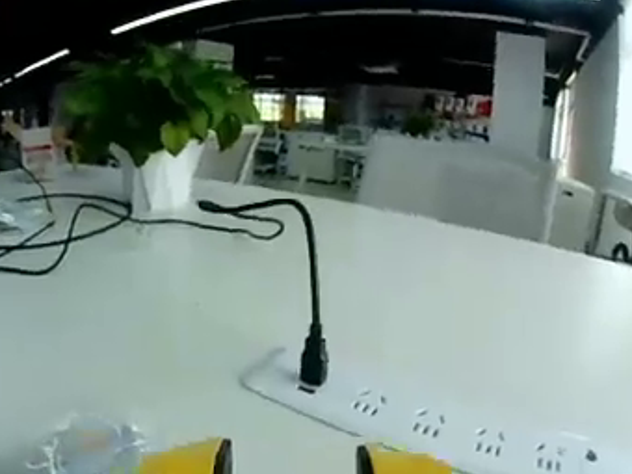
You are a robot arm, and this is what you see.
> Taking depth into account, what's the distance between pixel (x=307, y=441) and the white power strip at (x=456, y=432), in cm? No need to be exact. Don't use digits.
nine centimetres
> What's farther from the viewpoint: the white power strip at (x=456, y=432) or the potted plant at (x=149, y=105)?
the potted plant
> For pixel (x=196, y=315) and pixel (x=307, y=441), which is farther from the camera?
pixel (x=196, y=315)
